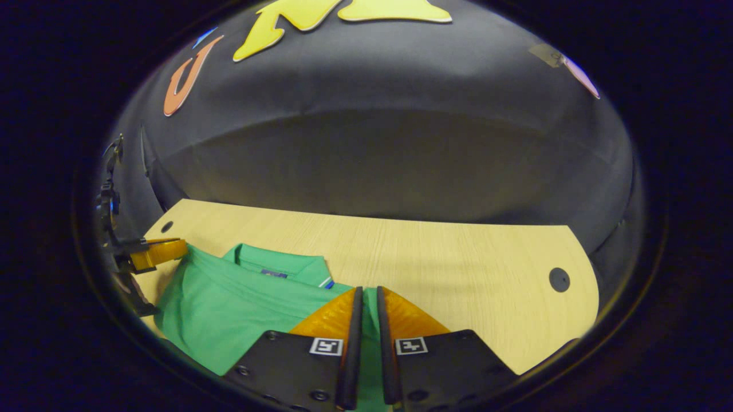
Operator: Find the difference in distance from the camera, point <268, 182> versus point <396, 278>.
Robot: Around 91 mm.
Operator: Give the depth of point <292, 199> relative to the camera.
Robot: Around 305 mm.
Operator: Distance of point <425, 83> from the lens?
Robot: Around 147 mm.
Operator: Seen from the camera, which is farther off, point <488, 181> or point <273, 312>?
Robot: Point <488, 181>.
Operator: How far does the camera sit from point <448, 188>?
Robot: Around 239 mm.
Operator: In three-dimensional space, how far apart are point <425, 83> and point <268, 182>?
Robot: Around 294 mm.
